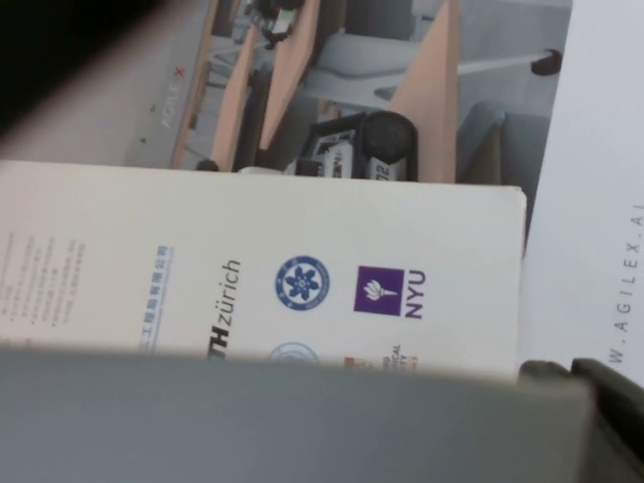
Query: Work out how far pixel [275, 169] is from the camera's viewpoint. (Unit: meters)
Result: 0.207 m
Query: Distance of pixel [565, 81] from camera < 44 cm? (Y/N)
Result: Y
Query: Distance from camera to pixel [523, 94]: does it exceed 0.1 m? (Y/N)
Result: Y
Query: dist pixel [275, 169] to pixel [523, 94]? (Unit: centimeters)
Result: 8.4 cm
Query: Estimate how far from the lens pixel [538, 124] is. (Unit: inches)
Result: 7.5 in
